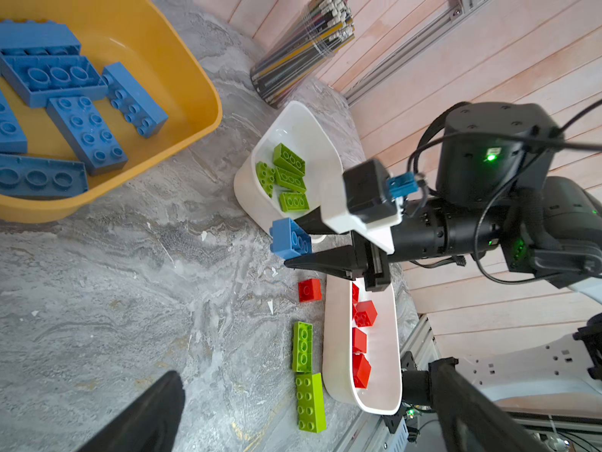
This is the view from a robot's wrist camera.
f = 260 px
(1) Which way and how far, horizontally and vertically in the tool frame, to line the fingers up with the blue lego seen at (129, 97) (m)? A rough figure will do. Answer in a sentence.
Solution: It's 0.18 m left and 0.09 m up in the gripper's frame.
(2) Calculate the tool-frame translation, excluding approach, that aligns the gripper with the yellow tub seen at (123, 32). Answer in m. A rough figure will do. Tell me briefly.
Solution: Move the gripper 0.21 m left and 0.15 m up.
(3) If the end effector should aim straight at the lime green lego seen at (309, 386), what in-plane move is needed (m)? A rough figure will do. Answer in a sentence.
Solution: The sideways and vertical offset from the gripper's axis to the lime green lego seen at (309, 386) is 0.01 m right and 0.24 m down.
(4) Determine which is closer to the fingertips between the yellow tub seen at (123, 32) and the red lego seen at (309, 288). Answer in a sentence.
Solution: Between the yellow tub seen at (123, 32) and the red lego seen at (309, 288), the closer to the fingers is the red lego.
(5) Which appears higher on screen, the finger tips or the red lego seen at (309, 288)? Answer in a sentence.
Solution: The red lego seen at (309, 288) is higher in the picture.
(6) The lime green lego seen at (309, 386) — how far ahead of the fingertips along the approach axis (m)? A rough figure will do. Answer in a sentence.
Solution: To be level with the lime green lego seen at (309, 386), the gripper must still advance 0.17 m.
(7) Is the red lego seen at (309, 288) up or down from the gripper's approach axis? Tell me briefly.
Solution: It's down.
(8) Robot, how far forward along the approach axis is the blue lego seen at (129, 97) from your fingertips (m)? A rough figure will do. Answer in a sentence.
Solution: Moving straight along its axis, the tool tip reaches the level of the blue lego seen at (129, 97) after 0.24 m.
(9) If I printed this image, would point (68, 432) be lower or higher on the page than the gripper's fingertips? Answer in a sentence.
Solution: In the image, point (68, 432) appears lower than the gripper's fingertips.
